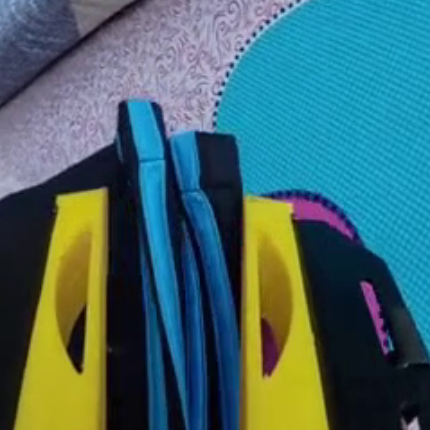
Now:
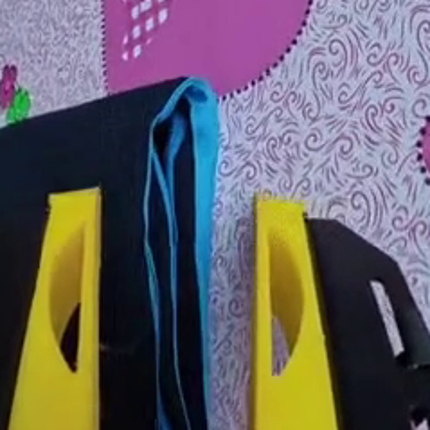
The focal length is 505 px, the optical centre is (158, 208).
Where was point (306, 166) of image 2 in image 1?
out of view
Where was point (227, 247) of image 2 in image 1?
out of view
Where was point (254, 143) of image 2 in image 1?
out of view
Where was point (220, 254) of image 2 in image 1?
out of view
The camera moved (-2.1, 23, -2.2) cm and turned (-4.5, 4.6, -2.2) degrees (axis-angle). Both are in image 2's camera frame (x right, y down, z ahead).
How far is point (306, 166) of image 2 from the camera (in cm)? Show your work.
Match in image 1: out of view, so can't triangulate
Depth ≈ 24.7 cm
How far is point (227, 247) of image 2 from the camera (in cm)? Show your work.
Match in image 1: out of view, so can't triangulate
Depth ≈ 28.0 cm
